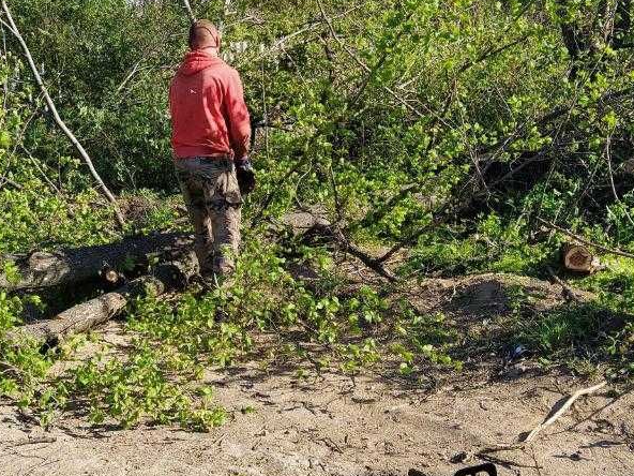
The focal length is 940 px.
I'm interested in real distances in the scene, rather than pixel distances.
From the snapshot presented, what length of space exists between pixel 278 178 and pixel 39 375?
244 cm

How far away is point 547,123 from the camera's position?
7.35 m

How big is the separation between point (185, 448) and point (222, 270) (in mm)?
1935

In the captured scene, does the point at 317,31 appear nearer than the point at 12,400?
No

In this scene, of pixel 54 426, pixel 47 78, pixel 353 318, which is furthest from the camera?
pixel 47 78

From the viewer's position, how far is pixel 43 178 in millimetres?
7925

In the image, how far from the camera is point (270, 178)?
281 inches

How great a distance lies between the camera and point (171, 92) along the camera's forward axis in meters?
6.64

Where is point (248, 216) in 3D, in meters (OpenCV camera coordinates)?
(-0.52, -0.17, 7.20)

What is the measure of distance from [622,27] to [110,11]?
712cm

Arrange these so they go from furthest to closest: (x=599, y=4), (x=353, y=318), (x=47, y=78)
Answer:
(x=47, y=78) → (x=599, y=4) → (x=353, y=318)

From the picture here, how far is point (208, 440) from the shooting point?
5010 mm

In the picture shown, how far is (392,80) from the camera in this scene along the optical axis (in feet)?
23.6

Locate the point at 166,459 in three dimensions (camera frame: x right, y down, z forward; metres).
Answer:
(-0.76, 1.11, 4.73)

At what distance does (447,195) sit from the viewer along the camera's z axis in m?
7.52

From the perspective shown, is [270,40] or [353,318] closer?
[353,318]

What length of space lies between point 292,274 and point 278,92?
1609 millimetres

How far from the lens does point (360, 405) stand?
18.1 feet

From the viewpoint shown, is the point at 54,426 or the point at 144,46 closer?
the point at 54,426

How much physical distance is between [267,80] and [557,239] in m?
2.73

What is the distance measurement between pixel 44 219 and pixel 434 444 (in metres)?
3.96

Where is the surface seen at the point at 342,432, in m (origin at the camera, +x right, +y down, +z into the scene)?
(0.13, 1.05, 5.15)

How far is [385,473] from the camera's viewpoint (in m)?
4.65
